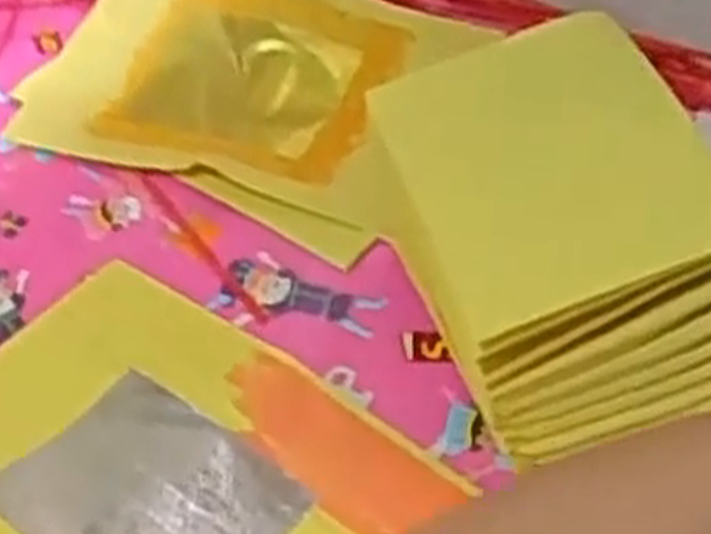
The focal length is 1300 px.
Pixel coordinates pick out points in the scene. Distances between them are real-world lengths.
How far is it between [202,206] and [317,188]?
0.056m

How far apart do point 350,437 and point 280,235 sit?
135 mm

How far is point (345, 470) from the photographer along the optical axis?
0.504 m

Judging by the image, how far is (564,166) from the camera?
0.651 m

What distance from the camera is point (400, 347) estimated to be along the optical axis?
1.859 ft

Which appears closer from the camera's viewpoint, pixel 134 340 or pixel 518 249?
pixel 134 340

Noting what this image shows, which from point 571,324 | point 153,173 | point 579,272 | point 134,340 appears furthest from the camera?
point 579,272

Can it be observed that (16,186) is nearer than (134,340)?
No

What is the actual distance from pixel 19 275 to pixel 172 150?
100 millimetres

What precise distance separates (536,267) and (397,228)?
0.402 ft

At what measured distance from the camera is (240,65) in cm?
69.5

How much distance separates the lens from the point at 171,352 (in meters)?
0.548

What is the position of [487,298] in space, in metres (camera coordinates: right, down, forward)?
(0.073, 0.018, 0.731)

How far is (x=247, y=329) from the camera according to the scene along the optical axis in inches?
22.40

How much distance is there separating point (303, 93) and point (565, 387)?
259 mm

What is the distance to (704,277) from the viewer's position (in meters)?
0.461

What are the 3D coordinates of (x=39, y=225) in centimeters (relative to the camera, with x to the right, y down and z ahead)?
(-15.5, -2.1, 63.4)

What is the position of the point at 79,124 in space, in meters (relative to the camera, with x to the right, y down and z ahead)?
(-0.144, -0.074, 0.675)

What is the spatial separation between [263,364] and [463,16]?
29.0 centimetres

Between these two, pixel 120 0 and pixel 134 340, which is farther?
pixel 120 0

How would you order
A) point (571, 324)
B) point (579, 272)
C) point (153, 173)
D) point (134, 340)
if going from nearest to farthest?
1. point (571, 324)
2. point (134, 340)
3. point (153, 173)
4. point (579, 272)

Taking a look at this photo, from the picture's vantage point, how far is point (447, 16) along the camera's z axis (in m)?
0.738

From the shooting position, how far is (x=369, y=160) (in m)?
0.639
